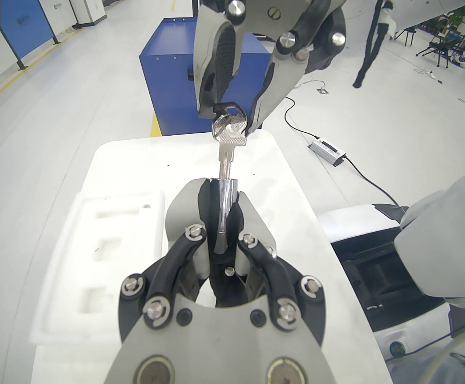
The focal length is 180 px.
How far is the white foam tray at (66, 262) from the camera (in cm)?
32.9
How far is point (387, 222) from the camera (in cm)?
70.5
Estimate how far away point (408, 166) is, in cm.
145.4
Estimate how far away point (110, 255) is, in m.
0.33
